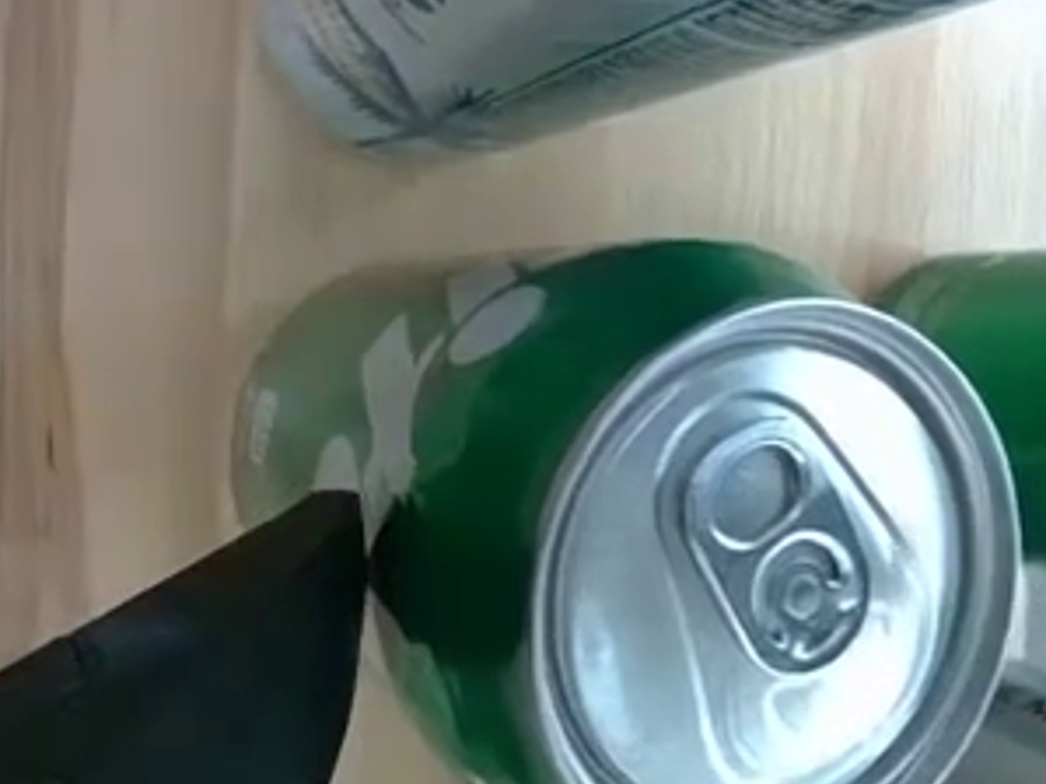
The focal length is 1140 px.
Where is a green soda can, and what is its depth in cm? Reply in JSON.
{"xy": [669, 460], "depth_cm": 9.8}
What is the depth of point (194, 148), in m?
0.236
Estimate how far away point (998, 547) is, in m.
0.115
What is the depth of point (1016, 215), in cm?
27.9
